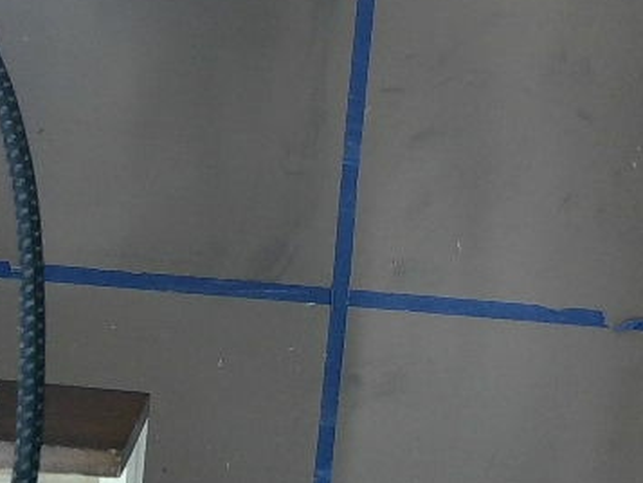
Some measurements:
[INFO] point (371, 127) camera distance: 48.4 cm
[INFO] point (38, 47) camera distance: 46.7 cm
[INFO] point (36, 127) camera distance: 46.7 cm
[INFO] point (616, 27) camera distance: 49.6 cm
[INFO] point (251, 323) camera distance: 47.9 cm
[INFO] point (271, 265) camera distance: 48.0 cm
